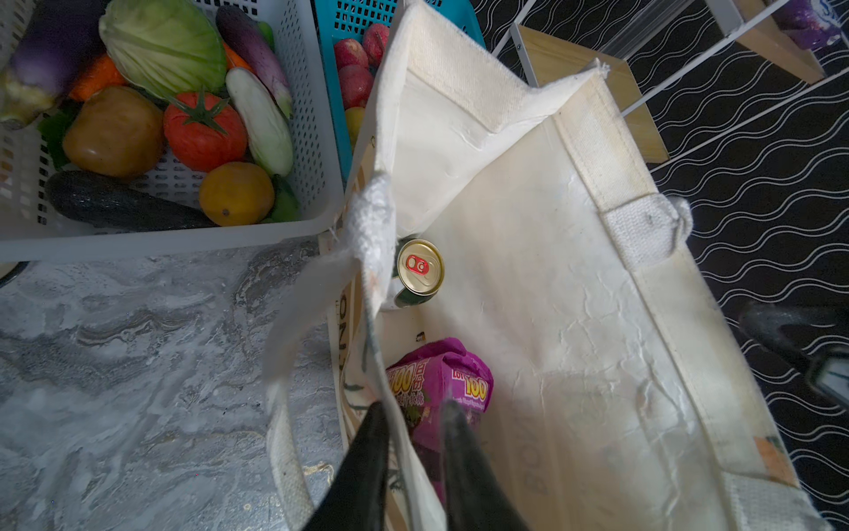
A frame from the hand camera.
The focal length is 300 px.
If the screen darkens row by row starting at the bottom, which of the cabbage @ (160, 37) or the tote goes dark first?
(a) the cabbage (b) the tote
(b) the tote
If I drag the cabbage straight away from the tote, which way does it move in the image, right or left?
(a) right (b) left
(b) left
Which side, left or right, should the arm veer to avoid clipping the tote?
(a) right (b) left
(b) left
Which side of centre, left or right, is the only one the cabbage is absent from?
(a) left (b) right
(b) right
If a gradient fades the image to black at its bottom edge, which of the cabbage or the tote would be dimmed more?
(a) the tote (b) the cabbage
(a) the tote
